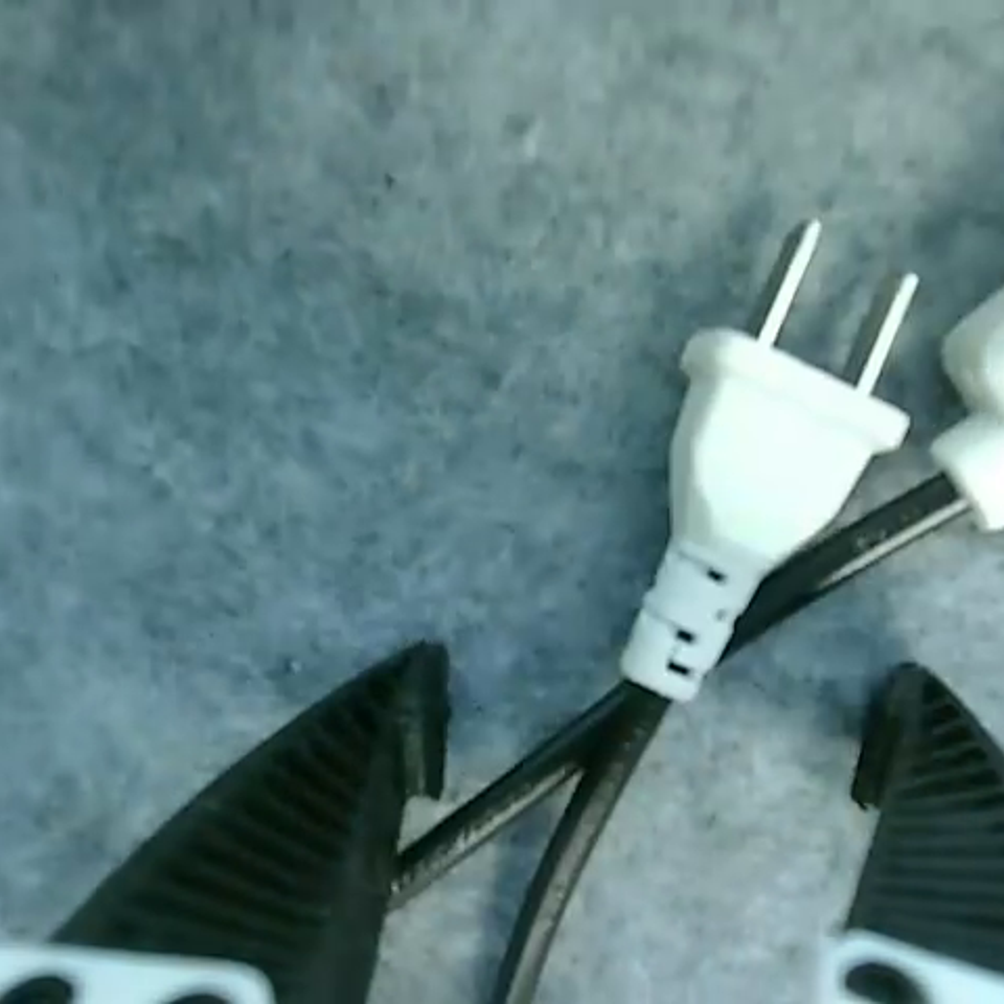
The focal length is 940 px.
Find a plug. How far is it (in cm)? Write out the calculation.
Position in the image: (774, 444)
Endpoints: (684, 406), (827, 523)
Size in pixels = √((827 - 684)² + (523 - 406)²) = 185 px
True size ≈ 2.0 cm
Distance = focal length · true size / size in pixels = 940 · 2.0 / 185 = 10.2 cm
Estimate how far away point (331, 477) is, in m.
0.12
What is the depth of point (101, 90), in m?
0.11
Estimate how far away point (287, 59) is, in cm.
11.0
